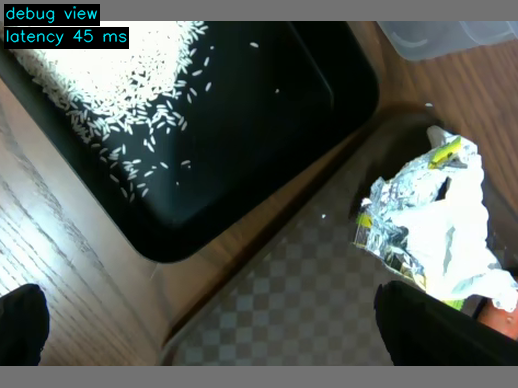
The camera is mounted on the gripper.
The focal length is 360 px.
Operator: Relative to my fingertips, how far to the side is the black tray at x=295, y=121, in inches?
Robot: right: 2.4
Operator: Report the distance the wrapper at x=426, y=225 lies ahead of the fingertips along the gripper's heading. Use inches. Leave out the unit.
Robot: 5.5
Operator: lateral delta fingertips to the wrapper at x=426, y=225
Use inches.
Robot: right: 6.1
